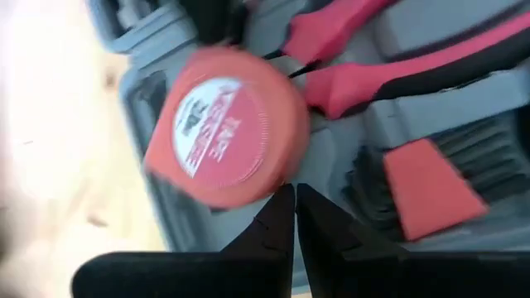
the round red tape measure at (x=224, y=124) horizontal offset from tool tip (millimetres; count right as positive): -26
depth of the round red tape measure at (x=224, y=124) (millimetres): 100
